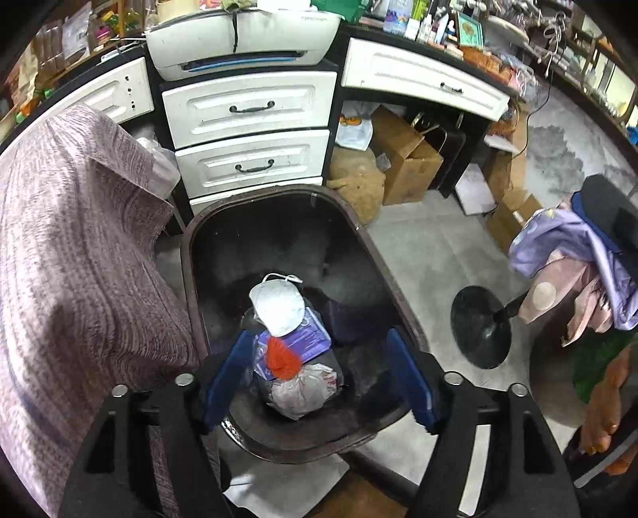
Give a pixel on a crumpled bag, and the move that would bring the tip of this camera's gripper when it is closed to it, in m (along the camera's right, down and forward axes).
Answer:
(304, 392), offset (-0.025, 0.173, 0.240)

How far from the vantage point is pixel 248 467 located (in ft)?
1.581

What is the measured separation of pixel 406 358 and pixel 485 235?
1367 millimetres

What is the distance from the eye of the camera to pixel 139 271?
0.144m

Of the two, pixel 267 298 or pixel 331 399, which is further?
pixel 267 298

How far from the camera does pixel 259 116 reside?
0.521 meters

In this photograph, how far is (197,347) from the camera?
19.3cm

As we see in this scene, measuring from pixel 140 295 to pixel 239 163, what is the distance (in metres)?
0.579

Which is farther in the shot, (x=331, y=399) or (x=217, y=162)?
(x=217, y=162)

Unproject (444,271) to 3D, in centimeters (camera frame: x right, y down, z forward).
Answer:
(53.1, 1.8, 94.8)

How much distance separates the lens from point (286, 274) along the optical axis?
1.519ft

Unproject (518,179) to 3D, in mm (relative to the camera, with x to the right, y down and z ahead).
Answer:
(1202, -535, 1048)

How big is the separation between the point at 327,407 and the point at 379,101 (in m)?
1.184

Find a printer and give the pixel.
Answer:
(243, 40)

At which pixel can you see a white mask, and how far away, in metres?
(276, 305), 0.461 metres

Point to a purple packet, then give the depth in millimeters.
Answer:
(309, 342), 455 millimeters

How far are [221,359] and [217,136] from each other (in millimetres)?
615

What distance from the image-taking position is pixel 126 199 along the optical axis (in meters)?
0.145

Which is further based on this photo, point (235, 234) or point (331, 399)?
point (331, 399)

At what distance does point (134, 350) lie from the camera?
10.5cm

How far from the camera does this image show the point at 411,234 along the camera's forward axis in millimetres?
1019

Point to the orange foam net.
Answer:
(282, 358)

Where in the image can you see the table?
(71, 259)
